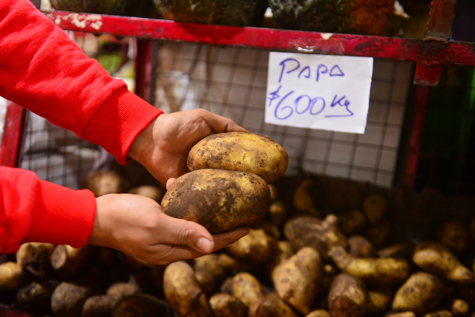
From the viewpoint of this photo, the white paper sign at (318,91) is 29.1 in away.
At its longest, the white paper sign at (318,91) measures roughly 8.3 in.
